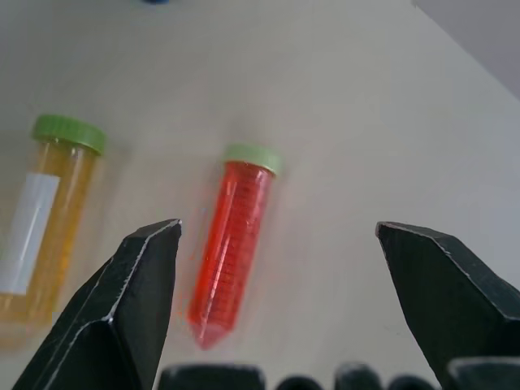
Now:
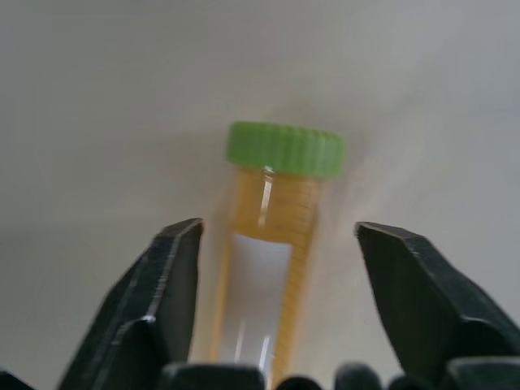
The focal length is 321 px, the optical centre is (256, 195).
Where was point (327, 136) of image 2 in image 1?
[89, 134]
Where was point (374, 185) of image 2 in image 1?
[136, 178]
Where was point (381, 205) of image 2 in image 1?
[139, 190]
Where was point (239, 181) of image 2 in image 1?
[36, 160]
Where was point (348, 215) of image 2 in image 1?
[116, 194]
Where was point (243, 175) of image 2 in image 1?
[38, 154]
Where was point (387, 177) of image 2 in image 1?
[145, 174]
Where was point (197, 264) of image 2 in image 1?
on the gripper
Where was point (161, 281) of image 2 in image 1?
on the gripper
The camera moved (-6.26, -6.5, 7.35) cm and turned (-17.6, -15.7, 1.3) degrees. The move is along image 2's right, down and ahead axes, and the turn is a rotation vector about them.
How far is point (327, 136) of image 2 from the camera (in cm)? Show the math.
Same point in image 1: (89, 134)
Lens distortion: small
Corrected for the turn = (89, 134) rotated by (17.6, 15.7, -1.3) degrees = (176, 37)
Shift in x = 176 − 327 = -151 px
Pixels from centre = 176 − 256 = -80 px
Depth = (focal length × move right − pixels from centre × move ahead) ÷ shift = (321 × (-6.26) − (-80) × 7.35) ÷ (-151) = (-2009.46 − (-588)) ÷ (-151) = -1421.46 ÷ (-151) = 9.4 cm
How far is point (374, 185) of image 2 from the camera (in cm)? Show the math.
Same point in image 1: (136, 178)
Lens distortion: small
Corrected for the turn = (136, 178) rotated by (17.6, 15.7, -1.3) degrees = (224, 80)
Shift in x = 224 − 374 = -150 px
Pixels from centre = 224 − 256 = -32 px
Depth = (focal length × move right − pixels from centre × move ahead) ÷ shift = (321 × (-6.26) − (-32) × 7.35) ÷ (-150) = (-2009.46 − (-235.2)) ÷ (-150) = -1774.26 ÷ (-150) = 11.8 cm
